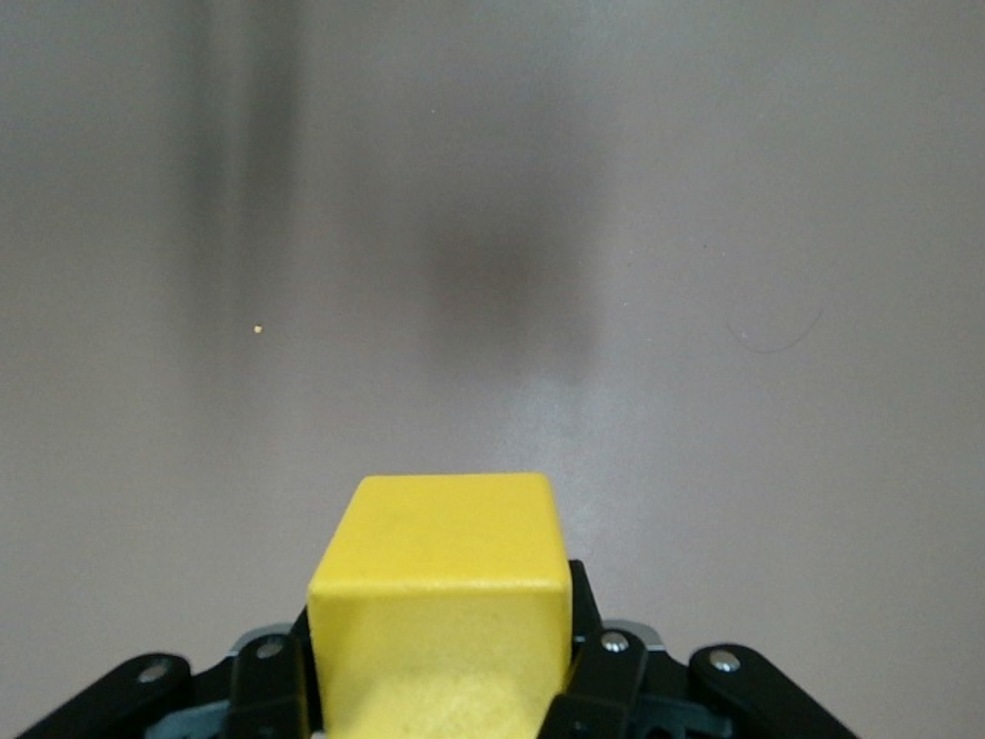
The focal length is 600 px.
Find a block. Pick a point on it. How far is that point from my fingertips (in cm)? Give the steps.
Where the fingertips would meet: at (457, 588), depth ≈ 16.4 cm
Block: at (439, 591), depth ≈ 10.7 cm
Forward = object depth - fingertip depth = 10.7 - 16.4 = -5.7 cm
Right of the fingertips ≈ 0.1 cm
Down from the fingertips ≈ -2.0 cm
Total distance = sqrt(forward^2 + right^2 + down^2) = sqrt((-5.7)^2 + 0.1^2 + (-2.0)^2) = 6.0 cm
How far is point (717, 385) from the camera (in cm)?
35.6
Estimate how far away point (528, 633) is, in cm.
10.9
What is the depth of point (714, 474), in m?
0.361
